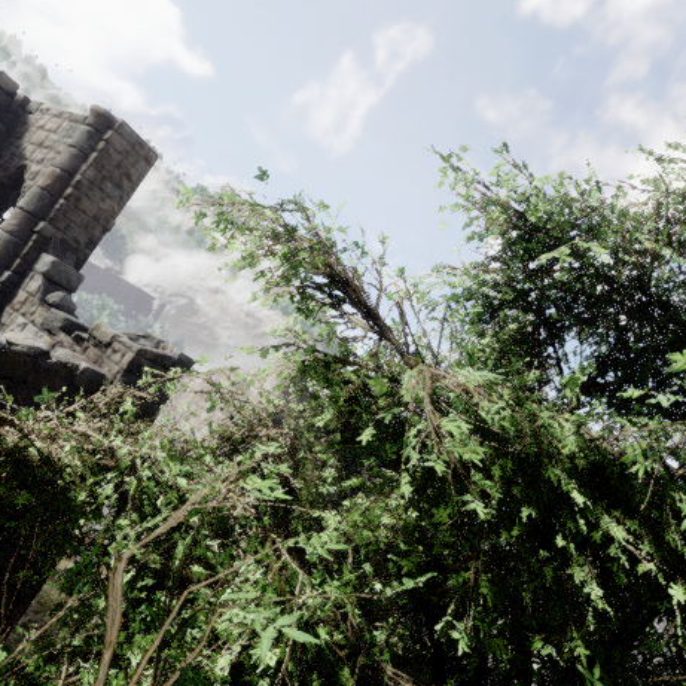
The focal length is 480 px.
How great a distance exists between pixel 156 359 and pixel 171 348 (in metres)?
0.85

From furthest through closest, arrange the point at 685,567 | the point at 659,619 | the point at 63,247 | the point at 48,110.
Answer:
the point at 48,110 → the point at 63,247 → the point at 659,619 → the point at 685,567

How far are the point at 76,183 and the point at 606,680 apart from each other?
12597mm

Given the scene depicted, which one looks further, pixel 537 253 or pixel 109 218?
pixel 109 218

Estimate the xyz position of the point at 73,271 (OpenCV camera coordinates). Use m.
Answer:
(-6.16, -1.64, 10.98)

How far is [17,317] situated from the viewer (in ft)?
33.9

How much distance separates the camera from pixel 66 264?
11.3 metres

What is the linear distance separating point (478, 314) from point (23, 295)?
1065cm

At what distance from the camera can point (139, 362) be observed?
845 cm

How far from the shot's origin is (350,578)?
1.51m

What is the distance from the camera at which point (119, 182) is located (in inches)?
465

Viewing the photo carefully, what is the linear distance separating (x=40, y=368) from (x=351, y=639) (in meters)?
6.19

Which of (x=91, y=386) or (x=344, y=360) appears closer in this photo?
(x=344, y=360)

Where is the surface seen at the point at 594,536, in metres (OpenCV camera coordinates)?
(1.23, 0.95, 2.33)

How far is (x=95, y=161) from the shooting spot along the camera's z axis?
36.6 ft

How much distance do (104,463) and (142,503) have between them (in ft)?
1.77

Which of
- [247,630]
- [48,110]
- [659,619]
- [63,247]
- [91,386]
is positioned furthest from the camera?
[48,110]

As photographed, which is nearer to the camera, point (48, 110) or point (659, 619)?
point (659, 619)

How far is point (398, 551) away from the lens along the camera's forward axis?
16.9 feet

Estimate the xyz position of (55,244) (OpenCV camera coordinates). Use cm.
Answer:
(-662, -228, 1107)

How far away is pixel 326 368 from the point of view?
3.62m

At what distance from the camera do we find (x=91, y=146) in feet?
36.9

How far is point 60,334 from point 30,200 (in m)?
3.58
